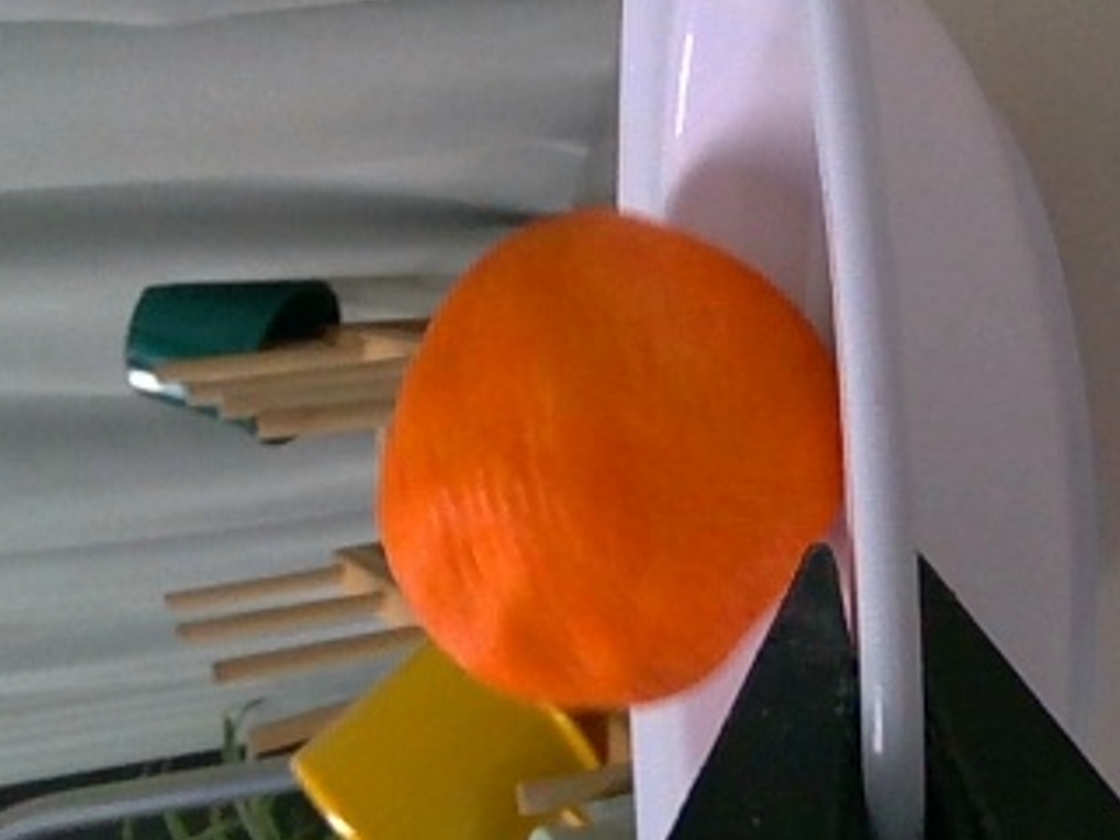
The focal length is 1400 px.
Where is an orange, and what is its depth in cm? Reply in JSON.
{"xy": [610, 470], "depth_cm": 16.7}
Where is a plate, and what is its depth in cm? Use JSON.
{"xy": [743, 92], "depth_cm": 21.9}
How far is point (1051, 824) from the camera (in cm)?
7.2
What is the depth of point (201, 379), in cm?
49.2
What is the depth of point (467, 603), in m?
0.176
